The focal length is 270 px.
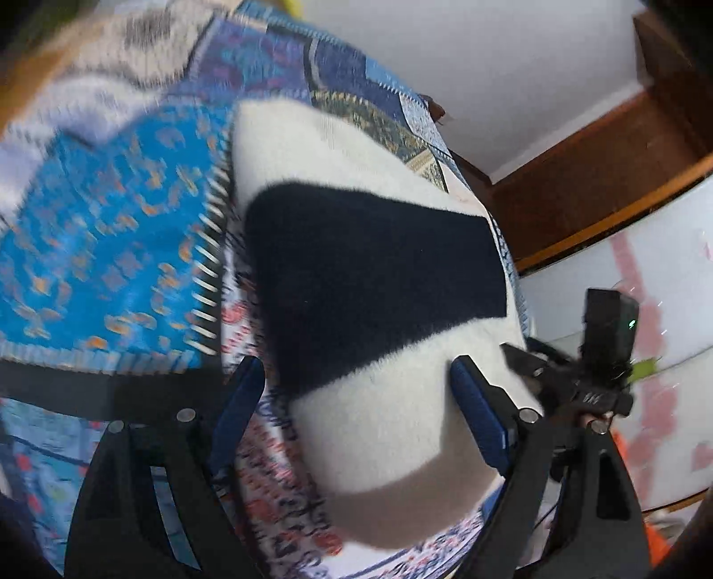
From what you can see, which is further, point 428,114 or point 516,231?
point 516,231

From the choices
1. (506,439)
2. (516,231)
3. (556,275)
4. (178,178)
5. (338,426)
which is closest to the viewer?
(506,439)

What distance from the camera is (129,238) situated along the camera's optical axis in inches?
4.89

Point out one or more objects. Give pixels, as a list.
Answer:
- patchwork bedspread (103, 250)
- wide navy band (374, 276)

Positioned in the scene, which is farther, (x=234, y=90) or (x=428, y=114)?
(x=428, y=114)

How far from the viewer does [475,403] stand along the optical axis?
0.090 metres

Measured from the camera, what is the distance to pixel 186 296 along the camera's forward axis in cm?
13.7

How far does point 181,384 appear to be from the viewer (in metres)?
0.116

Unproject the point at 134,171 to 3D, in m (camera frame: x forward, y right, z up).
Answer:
(0.136, -0.162, 0.085)

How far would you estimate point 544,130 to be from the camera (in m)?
1.497

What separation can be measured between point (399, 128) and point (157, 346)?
35.3 cm

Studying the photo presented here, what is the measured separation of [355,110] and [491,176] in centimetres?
229.4

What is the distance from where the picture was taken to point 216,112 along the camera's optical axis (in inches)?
7.35

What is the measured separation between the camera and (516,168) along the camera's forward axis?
1.864 metres

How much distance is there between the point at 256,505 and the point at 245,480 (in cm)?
1.5

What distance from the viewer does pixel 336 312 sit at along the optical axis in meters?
0.109

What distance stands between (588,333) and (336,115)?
14.55 inches

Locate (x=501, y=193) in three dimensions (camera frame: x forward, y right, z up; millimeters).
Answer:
(2000, 1223, 797)
